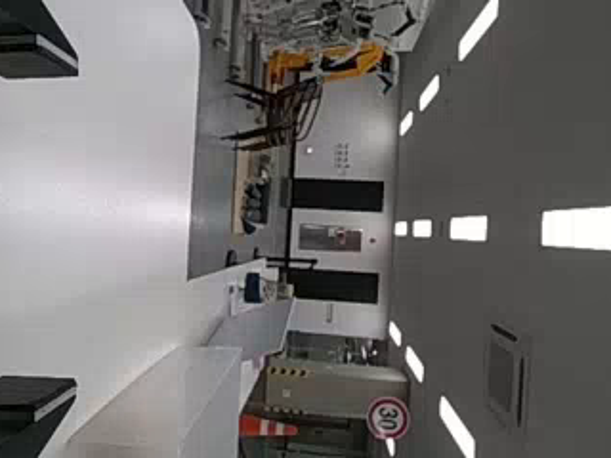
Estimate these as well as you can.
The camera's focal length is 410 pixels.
Where along the depth axis is the point at (92,397), counting from the camera, in meters? Tell me briefly.
About 0.37 m from the camera.
Where along the depth axis is the point at (535,430), counting from the camera, in meters? Tell me briefly.
About 3.35 m from the camera.
Where along the depth axis is the point at (610,155), counting from the camera, in meters? Tell me briefly.
About 2.72 m from the camera.
Where along the depth axis is the point at (117,94), counting from the camera, in meters? Tell me briefly.
About 0.39 m from the camera.
Where along the depth axis is the point at (266,424), counting from the camera, in meters? Tell me briefly.
About 4.41 m from the camera.
